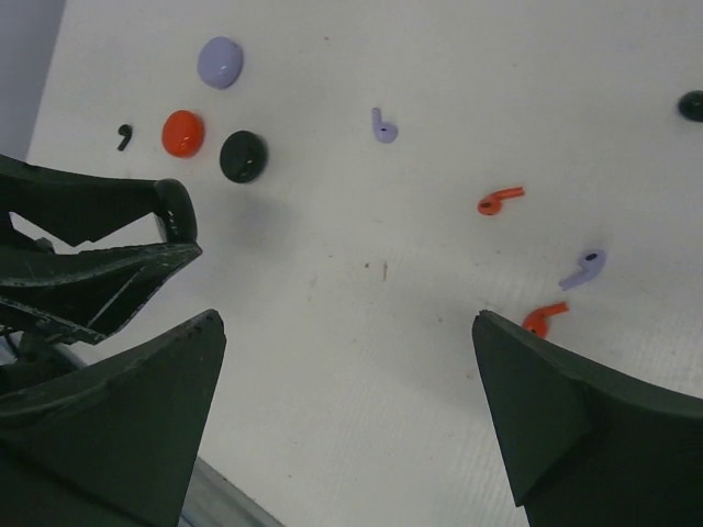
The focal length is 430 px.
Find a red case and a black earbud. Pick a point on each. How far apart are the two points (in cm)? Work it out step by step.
Red case: at (183, 132), depth ≈ 43.3 cm
Black earbud: at (124, 134), depth ≈ 50.2 cm
Offset across the image ≈ 10.0 cm
Depth offset = 50.2 − 43.3 = 6.9 cm
Total distance = √(offset across the image² + depth offset²) = √(10.0² + 6.9²) = 12.1 cm
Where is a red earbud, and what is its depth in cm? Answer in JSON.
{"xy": [546, 316], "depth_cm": 27.3}
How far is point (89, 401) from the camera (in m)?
0.073
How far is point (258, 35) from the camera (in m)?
0.418
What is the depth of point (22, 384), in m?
0.484
